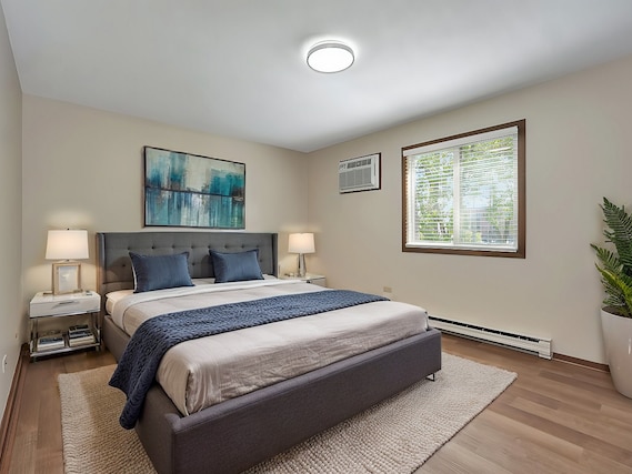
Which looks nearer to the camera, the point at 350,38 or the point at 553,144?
the point at 350,38

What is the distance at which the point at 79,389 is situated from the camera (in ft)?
7.95

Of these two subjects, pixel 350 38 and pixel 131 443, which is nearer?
pixel 131 443

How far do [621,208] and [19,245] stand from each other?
5.10m

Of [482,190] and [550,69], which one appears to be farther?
[482,190]

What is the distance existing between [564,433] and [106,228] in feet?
14.0

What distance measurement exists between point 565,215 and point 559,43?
1.37 meters

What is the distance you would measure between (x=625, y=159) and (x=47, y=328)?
17.5 feet

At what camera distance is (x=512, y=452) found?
1799mm

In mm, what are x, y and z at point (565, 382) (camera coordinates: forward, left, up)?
(2602, -1901, -1109)

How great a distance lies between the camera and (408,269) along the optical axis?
13.5 feet

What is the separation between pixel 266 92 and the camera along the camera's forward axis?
3185mm

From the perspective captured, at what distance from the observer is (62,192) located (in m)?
3.36

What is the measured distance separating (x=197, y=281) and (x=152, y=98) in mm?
2016

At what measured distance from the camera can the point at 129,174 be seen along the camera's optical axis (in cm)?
376

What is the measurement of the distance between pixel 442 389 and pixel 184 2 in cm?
306

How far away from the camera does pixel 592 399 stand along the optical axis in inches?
92.8

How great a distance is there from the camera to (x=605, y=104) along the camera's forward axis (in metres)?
2.75

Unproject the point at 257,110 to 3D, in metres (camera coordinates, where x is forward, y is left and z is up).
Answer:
(3.62, 0.64, 1.37)

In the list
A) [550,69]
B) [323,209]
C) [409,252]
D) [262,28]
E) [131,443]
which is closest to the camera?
[131,443]

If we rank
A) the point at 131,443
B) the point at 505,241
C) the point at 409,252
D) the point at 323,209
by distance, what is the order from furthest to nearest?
1. the point at 323,209
2. the point at 409,252
3. the point at 505,241
4. the point at 131,443

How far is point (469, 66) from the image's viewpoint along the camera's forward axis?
8.92 ft

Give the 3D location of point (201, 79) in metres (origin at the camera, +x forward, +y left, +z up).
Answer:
(2.89, 0.99, 1.37)
